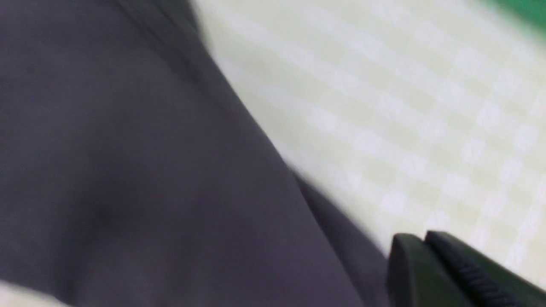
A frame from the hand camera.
Operator: What's the camera depth reading for the shirt at pixel (x=128, y=170) in inches?
Robot: 10.1
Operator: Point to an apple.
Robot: apple not found
